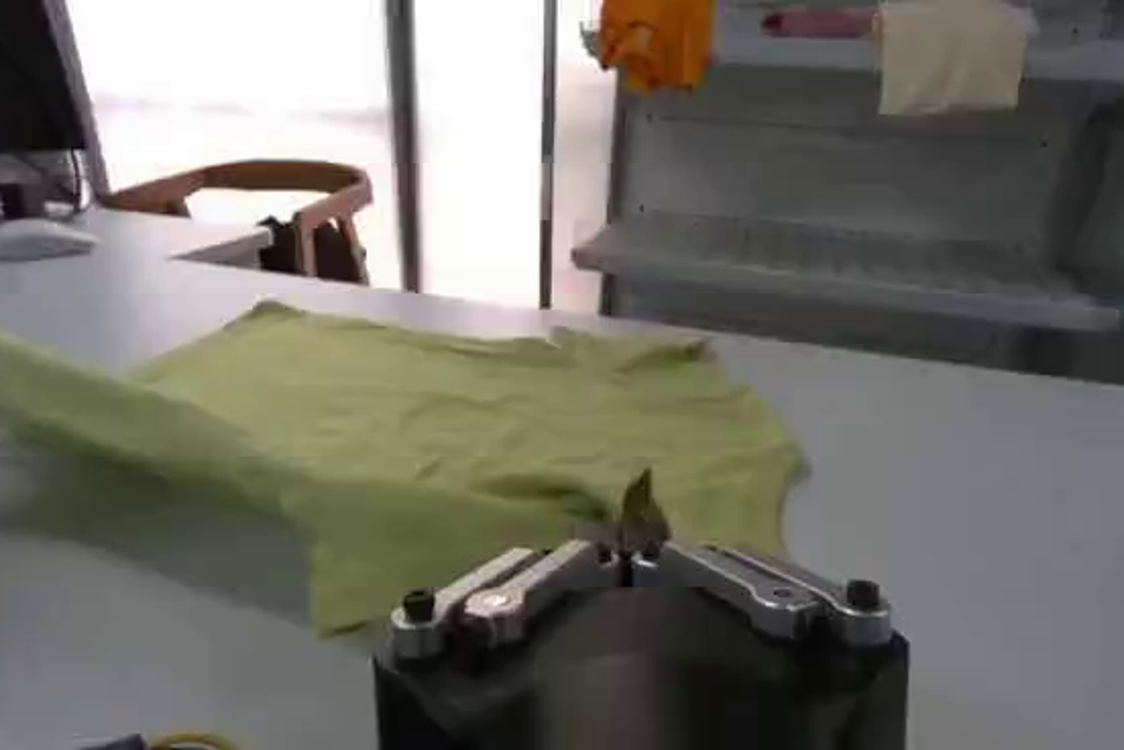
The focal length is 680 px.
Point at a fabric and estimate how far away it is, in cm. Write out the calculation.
Location: (953, 39)
Endpoints: (882, 58), (1023, 58)
Size in the image = 1023 − 882 = 141 px
Physical size ≈ 19.2 cm
Distance = focal length × physical size / size in the image = 680 × 19.2 / 141 = 92.6 cm
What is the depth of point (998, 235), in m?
1.38
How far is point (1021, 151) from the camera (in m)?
1.31
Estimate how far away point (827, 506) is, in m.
0.41
